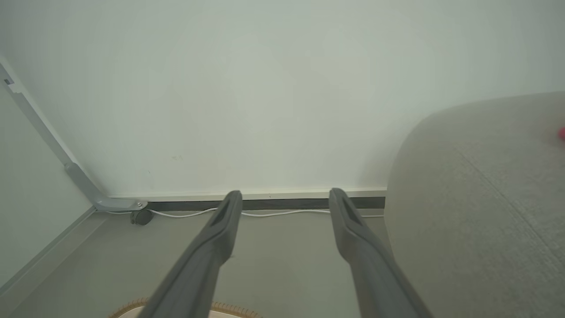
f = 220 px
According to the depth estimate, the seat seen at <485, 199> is 18.5 cm from the camera.
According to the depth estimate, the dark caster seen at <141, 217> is 74.9 cm from the camera.
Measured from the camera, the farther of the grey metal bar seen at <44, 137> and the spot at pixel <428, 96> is the grey metal bar seen at <44, 137>.
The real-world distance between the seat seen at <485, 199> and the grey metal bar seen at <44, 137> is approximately 101.7 cm.
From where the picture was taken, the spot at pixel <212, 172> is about 66.9 cm away.
